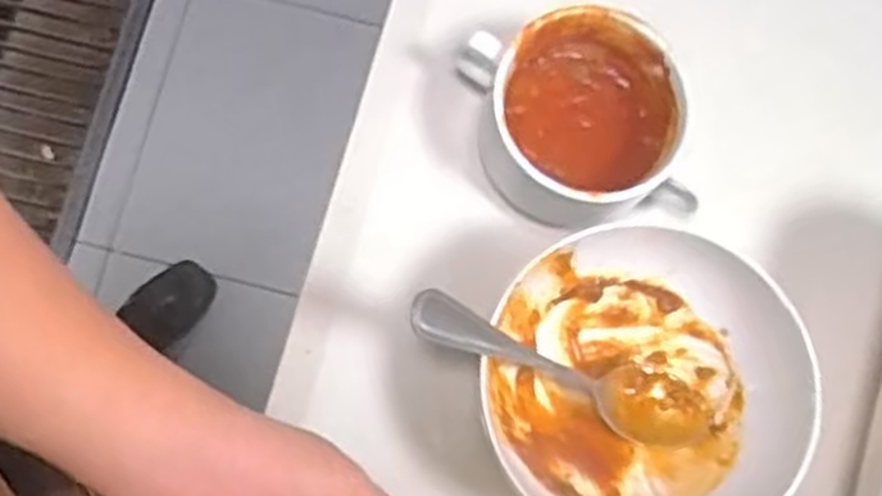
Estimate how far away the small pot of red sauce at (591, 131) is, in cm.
51.1
